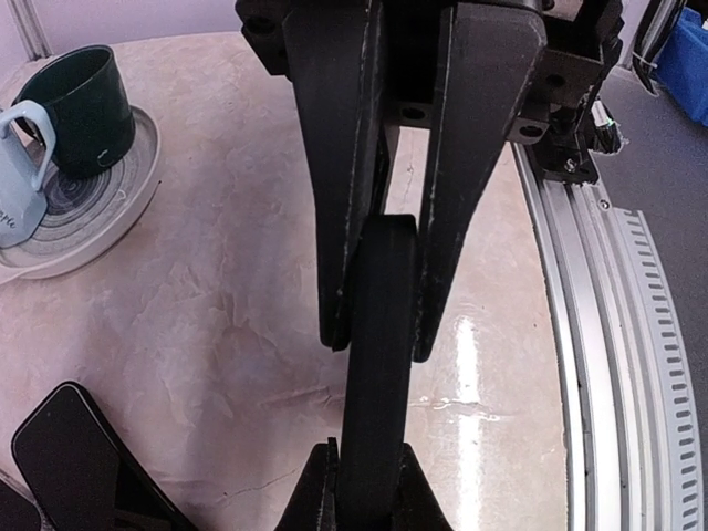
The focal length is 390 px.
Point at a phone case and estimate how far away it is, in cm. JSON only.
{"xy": [376, 419], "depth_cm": 6.9}
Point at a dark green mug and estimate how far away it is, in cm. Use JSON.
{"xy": [83, 105], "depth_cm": 21.9}
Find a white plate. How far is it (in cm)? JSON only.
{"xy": [105, 210], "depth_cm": 25.9}
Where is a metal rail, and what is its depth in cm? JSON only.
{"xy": [596, 310], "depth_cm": 24.8}
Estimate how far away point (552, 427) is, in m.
0.206
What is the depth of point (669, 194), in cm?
32.0
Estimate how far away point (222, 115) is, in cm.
33.2
